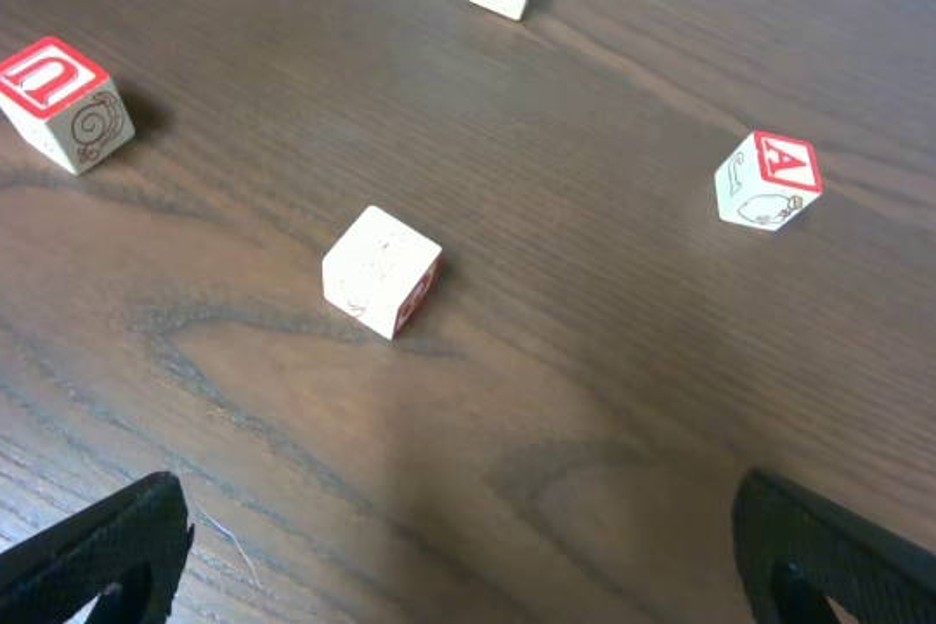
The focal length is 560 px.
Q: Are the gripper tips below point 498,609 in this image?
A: no
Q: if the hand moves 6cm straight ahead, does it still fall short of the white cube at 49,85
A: yes
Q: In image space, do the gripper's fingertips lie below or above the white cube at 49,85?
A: below
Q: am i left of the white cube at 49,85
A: no
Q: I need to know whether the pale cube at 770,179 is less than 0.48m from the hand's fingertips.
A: yes
